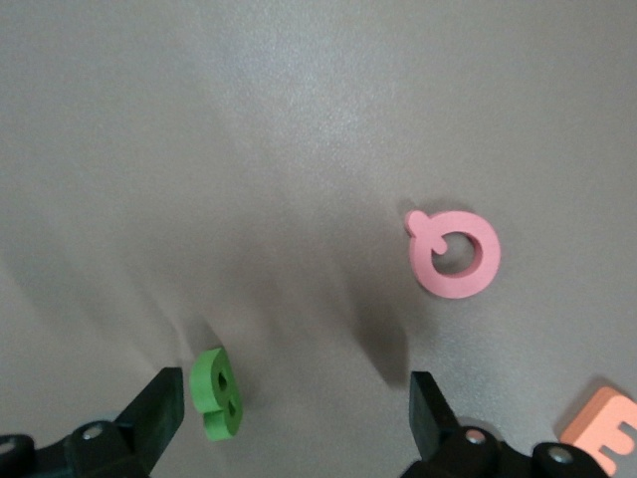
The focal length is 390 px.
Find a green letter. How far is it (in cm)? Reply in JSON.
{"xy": [219, 392], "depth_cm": 14.5}
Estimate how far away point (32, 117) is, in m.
0.150
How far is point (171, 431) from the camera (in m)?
0.140
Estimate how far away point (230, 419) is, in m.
0.148
